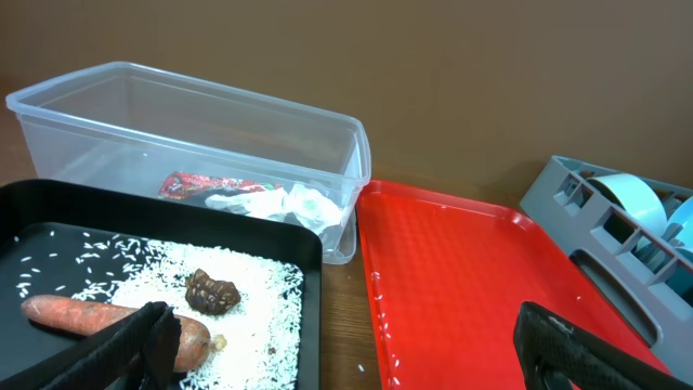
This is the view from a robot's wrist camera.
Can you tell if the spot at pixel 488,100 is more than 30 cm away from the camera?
yep
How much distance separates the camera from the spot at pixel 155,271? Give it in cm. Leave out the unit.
29.8
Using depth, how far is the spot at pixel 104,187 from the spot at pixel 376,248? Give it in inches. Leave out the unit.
11.2
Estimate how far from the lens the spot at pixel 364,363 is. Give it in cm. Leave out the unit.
28.0
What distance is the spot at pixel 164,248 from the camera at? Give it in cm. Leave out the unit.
32.4
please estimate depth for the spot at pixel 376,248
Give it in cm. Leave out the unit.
40.9
